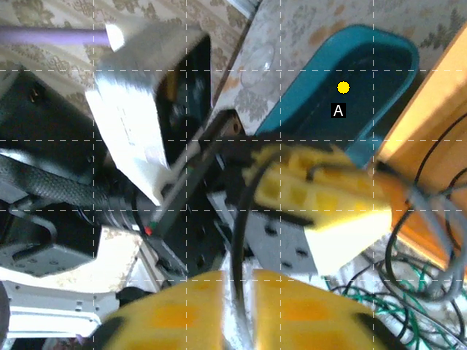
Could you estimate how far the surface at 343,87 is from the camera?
43.2cm.
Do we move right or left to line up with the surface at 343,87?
Right.
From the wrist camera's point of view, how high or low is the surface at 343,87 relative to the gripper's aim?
0.9cm up.
